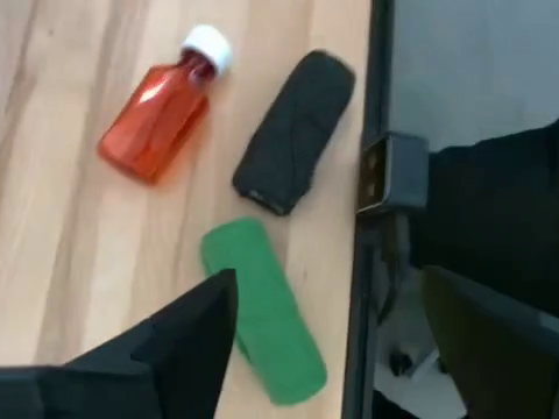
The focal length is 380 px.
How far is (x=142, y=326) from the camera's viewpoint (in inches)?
2.83

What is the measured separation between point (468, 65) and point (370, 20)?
112.0 cm

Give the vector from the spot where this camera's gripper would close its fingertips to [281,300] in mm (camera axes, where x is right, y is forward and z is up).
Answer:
(-13, 98, -30)

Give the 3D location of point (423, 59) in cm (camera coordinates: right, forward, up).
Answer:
(45.7, 118.2, 47.4)

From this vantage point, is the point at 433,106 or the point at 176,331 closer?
the point at 176,331

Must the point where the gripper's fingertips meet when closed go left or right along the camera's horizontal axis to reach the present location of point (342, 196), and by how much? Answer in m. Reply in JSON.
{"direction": "right", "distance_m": 0.029}

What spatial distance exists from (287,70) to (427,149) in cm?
11.3

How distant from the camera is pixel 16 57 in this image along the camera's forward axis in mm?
239

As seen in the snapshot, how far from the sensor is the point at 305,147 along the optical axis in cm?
22.1

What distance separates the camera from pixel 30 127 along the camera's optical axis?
23.1cm

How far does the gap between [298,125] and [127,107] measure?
98mm

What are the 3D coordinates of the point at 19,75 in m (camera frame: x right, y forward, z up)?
(-0.160, 0.237, 0.083)

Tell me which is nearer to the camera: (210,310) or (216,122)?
(210,310)

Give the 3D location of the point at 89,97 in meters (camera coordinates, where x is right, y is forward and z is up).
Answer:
(-0.119, 0.240, 0.070)

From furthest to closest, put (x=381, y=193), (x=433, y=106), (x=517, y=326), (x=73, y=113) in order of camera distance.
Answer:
(x=433, y=106) → (x=73, y=113) → (x=381, y=193) → (x=517, y=326)

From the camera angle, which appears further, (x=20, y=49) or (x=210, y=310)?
(x=20, y=49)

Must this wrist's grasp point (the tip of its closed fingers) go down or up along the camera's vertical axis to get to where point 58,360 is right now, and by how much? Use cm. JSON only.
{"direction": "down", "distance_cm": 6.3}

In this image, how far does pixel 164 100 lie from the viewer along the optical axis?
21.8 cm

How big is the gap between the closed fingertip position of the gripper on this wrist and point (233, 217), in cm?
13.5

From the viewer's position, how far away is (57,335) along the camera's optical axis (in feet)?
0.692

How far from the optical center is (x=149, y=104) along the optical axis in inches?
8.51

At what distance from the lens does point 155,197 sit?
233mm

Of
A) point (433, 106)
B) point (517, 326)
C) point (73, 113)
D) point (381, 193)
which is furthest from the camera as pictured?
point (433, 106)

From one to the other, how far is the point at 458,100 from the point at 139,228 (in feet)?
3.947

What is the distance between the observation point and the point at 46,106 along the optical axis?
235 mm

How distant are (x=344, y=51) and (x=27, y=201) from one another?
22.8 centimetres

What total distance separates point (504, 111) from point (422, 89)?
29.3 cm
